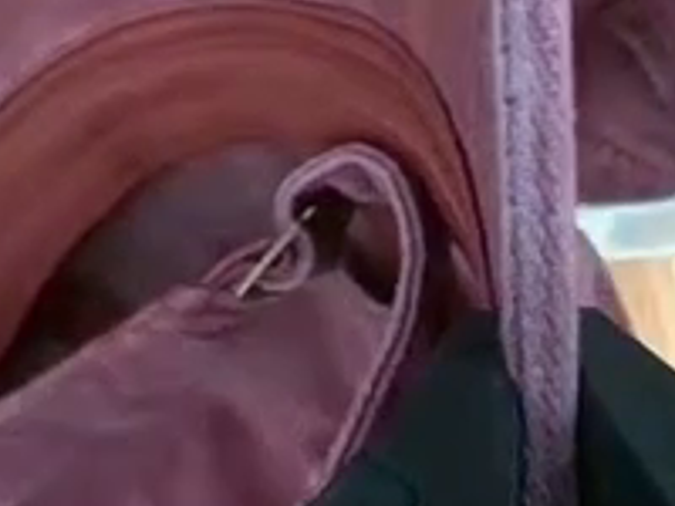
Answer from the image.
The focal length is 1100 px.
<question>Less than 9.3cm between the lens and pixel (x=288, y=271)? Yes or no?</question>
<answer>no</answer>
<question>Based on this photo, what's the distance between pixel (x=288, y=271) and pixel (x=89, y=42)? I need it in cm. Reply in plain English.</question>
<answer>The straight-line distance between pixel (x=288, y=271) and pixel (x=89, y=42) is 4.9cm.</answer>
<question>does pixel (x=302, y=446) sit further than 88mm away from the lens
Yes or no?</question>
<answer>yes</answer>
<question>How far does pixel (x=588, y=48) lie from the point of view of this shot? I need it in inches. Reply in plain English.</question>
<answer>From where the picture was taken, pixel (x=588, y=48) is about 16.1in away.</answer>
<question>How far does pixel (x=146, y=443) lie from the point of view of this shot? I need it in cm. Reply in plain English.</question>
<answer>Along the camera's viewing axis, pixel (x=146, y=443) is 18.1cm out.</answer>
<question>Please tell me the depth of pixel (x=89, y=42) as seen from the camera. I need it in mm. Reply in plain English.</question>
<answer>The range from the camera to pixel (x=89, y=42) is 177mm.</answer>
